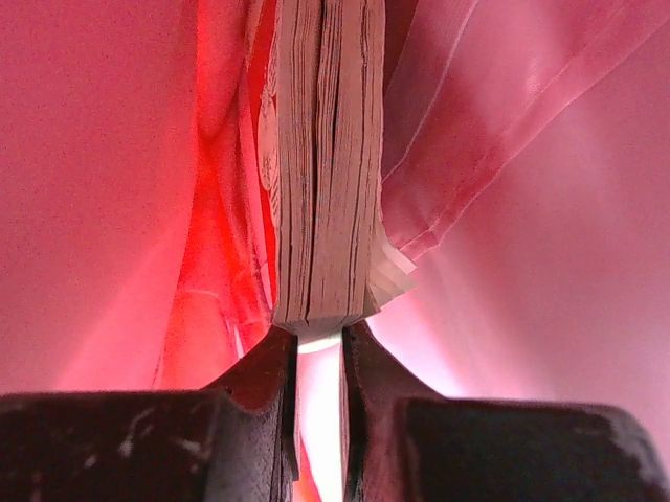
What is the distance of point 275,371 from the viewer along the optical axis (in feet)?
0.279

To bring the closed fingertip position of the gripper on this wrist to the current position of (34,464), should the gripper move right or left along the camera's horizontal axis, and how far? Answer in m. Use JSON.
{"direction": "left", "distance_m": 0.019}

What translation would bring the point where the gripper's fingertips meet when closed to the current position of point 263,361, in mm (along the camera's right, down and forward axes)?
(-12, 4, -58)

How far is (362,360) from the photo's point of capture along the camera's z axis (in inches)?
3.64

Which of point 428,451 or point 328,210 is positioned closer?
point 428,451

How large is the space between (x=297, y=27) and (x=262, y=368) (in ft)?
0.269

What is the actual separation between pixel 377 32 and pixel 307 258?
0.059 m

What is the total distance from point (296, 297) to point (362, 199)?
0.103ft

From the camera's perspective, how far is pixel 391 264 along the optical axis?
0.124m

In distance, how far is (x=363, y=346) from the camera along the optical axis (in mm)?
101

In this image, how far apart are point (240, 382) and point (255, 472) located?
2.5cm

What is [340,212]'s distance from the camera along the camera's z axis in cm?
10.8

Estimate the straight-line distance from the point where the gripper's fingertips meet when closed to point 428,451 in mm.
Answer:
116

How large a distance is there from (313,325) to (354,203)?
0.036m

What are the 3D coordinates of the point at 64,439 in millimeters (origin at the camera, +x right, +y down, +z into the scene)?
(-21, 14, 32)

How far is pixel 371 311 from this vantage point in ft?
0.377

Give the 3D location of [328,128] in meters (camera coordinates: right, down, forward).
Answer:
(-0.002, -0.032, 0.104)

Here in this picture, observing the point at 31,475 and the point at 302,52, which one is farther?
the point at 302,52

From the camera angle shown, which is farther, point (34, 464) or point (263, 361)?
point (263, 361)

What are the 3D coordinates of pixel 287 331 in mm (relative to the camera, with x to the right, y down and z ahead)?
(-13, 21, 111)

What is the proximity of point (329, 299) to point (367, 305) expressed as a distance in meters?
0.011

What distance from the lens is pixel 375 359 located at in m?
0.093

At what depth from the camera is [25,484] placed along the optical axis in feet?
0.097

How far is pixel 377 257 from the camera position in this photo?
117mm
